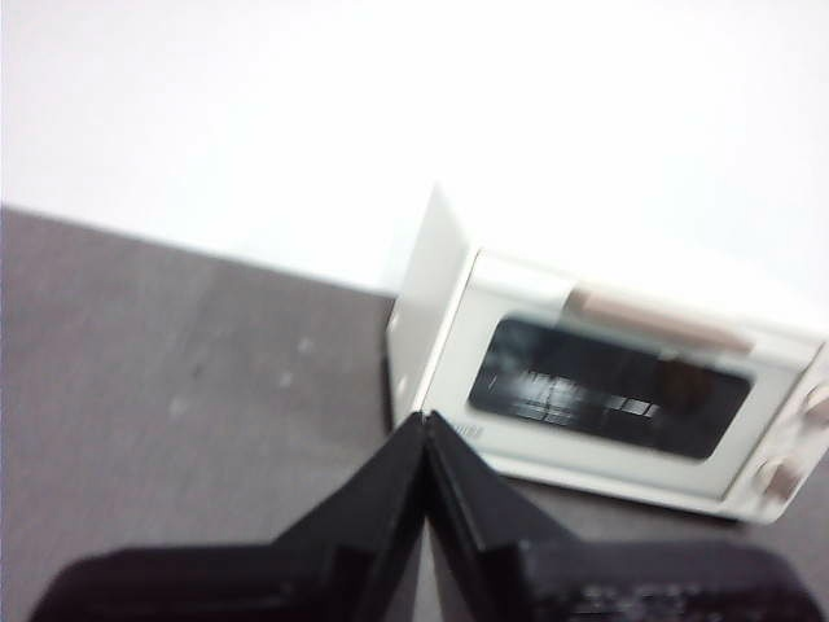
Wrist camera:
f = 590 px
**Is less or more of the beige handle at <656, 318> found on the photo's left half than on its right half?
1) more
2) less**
2

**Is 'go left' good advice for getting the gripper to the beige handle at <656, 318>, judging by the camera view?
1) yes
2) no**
2

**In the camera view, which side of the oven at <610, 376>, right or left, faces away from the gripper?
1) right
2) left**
1

